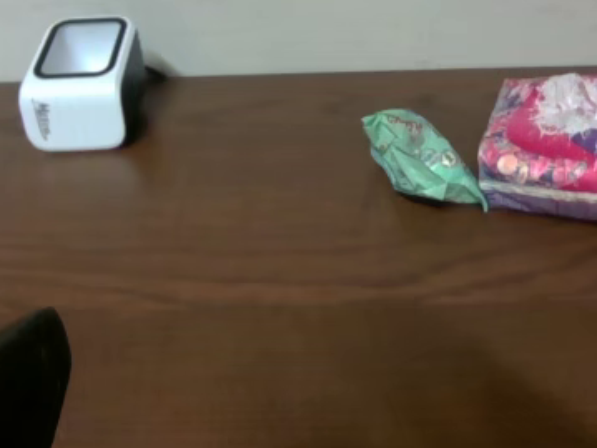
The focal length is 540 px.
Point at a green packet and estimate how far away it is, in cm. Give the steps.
Position in the image: (413, 154)
Endpoints: (394, 188), (449, 145)
Size in pixels = √((449 − 394)² + (188 − 145)²) = 70 px
Physical size ≈ 5.2 cm
Depth = focal length × physical size / size in pixels = 540 × 5.2 / 70 = 40.1 cm
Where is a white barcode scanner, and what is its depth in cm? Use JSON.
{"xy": [85, 80], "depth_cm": 45.3}
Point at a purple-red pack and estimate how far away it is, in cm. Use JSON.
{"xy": [576, 150], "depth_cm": 35.9}
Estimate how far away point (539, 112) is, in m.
0.39
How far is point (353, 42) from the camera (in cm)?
59.3
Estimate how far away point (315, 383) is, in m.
0.27
